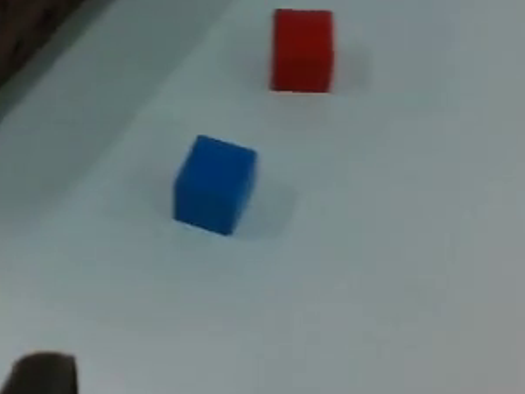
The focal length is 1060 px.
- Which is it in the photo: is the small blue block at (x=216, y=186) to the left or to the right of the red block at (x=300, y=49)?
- Left.
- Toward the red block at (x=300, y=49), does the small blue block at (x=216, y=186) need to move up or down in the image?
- Up.
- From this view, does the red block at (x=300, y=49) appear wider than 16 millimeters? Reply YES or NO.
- YES.
